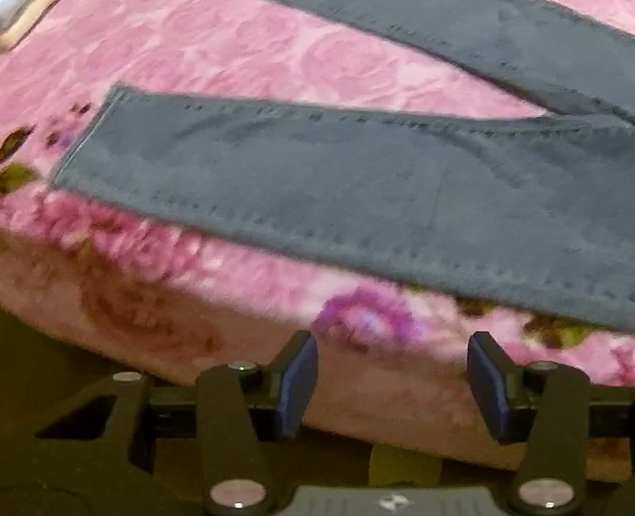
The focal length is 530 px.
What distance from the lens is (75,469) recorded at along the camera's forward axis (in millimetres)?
66

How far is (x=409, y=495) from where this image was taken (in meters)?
0.064

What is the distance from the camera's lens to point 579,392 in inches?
3.35

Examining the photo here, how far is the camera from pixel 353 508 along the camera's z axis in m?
0.062

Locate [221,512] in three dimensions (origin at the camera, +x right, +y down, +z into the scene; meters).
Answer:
(-0.013, 0.033, 0.062)

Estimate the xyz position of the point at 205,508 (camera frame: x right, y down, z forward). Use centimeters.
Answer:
(-1.6, 3.3, 6.3)

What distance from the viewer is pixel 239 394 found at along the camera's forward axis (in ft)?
0.307

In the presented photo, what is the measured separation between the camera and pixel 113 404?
0.294 feet

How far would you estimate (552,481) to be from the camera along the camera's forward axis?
6.1 cm

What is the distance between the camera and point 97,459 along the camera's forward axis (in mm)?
69

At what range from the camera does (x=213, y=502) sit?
0.207 feet
